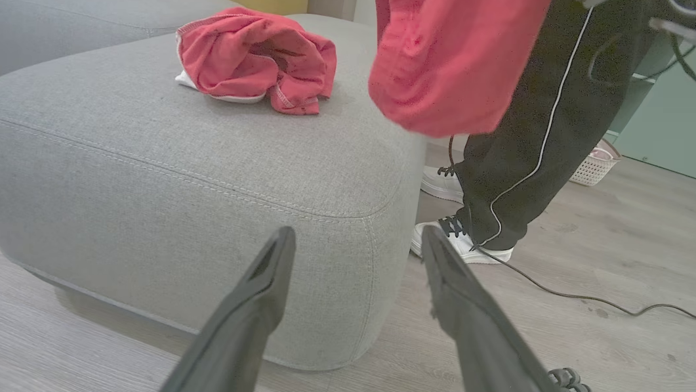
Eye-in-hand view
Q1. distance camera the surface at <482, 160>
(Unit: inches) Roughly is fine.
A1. About 28 inches.

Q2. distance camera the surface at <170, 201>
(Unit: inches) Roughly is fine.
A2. About 12 inches.

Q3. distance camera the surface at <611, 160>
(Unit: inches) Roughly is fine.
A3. About 48 inches.

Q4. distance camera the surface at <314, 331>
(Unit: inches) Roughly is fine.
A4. About 14 inches.

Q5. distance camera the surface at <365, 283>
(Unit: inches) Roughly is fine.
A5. About 13 inches.

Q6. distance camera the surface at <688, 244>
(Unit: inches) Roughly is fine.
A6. About 41 inches.

